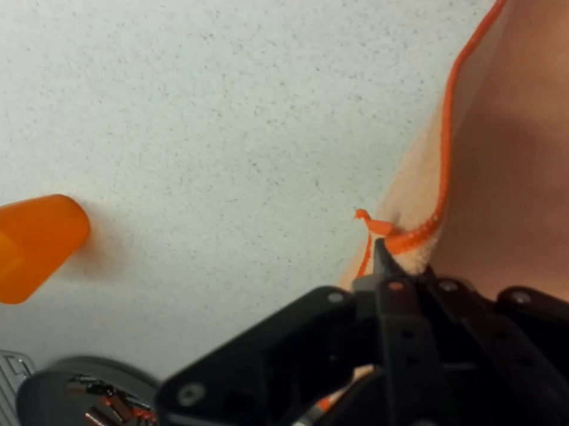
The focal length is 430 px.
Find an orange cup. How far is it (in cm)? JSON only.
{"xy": [19, 246], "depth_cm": 33.2}
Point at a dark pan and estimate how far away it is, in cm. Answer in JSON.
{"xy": [79, 390], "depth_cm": 50.4}
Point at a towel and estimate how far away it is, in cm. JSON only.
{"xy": [530, 165], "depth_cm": 27.1}
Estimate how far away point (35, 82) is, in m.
0.35
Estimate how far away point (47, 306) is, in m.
0.47
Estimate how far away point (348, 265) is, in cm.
34.3
